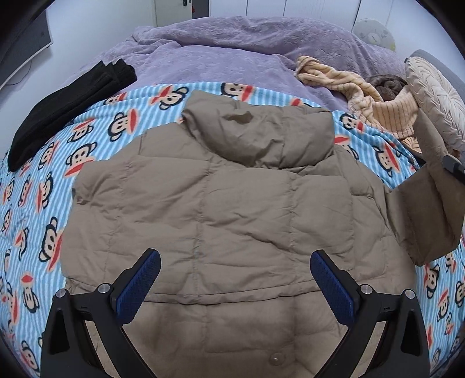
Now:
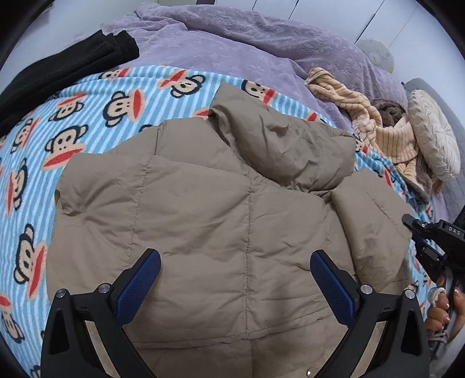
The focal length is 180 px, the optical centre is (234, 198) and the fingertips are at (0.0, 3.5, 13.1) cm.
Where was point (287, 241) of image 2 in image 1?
[239, 212]
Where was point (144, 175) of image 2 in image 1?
[127, 169]
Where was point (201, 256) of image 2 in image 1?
[162, 224]
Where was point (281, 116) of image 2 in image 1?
[251, 107]
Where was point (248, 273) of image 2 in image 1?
[200, 239]
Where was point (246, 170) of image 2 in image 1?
[209, 156]
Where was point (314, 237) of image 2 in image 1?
[271, 208]
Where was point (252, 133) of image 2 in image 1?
[210, 125]
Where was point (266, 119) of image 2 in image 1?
[223, 111]
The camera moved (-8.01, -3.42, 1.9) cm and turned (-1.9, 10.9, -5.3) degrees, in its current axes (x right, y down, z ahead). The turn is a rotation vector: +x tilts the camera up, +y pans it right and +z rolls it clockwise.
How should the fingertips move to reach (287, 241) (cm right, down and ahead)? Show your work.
Match in image 1: (239, 212)
Lens distortion: small
With the camera's turn undone = (239, 212) rotated by (1.9, -10.9, 5.3) degrees = (204, 205)
Parallax in x = 204 - 287 = -83 px
Pixels from centre = 204 - 234 = -30 px
Depth = (focal length × move right - pixels from centre × move ahead) / parallax = (180 × (-8.01) - (-30) × 1.9) / (-83) = (-1441.8 - (-57)) / (-83) = -1384.8 / (-83) = 16.7 cm
Right of the camera ≈ 5.2 cm
Down from the camera ≈ 4.1 cm
From the fingertips = (right, down, depth) - fingertips = (5.2, 4.1, 16.7) - (0.0, 3.5, 13.1) = (5.2, 0.6, 3.6) cm
Between the fingers? no
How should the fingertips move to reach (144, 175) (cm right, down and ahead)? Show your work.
Match in image 1: (127, 169)
Lens distortion: too large to triangulate
Depth ≈ 13.9 cm
Right of the camera ≈ -7.6 cm
Down from the camera ≈ -2.0 cm
From the fingertips = (right, down, depth) - fingertips = (-7.6, -2.0, 13.9) - (0.0, 3.5, 13.1) = (-7.6, -5.5, 0.8) cm
Between the fingers? no
